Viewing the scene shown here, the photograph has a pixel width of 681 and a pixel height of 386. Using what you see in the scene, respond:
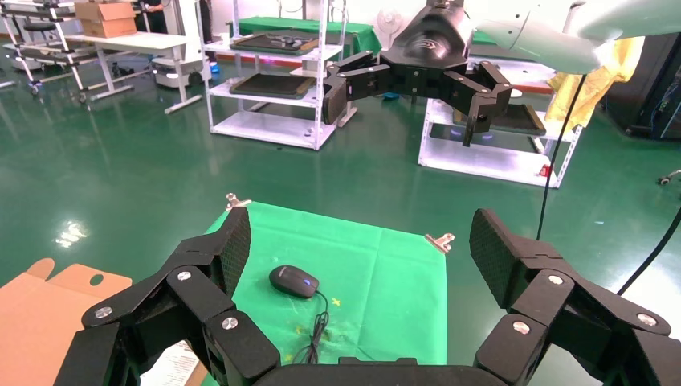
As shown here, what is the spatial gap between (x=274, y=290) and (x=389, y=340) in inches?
9.99

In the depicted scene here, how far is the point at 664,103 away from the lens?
299.1cm

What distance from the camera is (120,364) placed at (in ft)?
0.273

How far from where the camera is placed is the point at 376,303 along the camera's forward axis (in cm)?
72.3

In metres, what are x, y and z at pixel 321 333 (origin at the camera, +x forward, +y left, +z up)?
(0.651, 0.037, -0.254)

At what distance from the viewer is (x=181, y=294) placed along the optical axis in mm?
97

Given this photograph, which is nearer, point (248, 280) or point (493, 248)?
point (493, 248)

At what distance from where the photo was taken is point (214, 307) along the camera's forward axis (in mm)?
92

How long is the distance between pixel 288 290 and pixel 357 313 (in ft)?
0.488

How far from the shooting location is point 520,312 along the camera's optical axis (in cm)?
9.1

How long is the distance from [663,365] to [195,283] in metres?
0.117

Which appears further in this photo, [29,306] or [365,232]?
[365,232]

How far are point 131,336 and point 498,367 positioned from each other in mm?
92

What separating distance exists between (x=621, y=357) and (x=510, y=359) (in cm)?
4.0

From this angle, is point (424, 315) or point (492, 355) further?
point (424, 315)

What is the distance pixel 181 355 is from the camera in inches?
23.26

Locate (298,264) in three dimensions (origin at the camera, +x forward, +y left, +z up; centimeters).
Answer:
(79.9, 9.8, -15.5)

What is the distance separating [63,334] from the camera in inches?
23.60

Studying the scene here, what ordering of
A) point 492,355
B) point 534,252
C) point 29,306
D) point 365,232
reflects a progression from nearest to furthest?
1. point 492,355
2. point 534,252
3. point 29,306
4. point 365,232

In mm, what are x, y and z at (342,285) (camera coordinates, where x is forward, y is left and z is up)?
(759, -2, -190)

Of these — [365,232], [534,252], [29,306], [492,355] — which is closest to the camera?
[492,355]

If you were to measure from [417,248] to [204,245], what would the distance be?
0.794m

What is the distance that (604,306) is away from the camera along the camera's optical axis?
0.096m
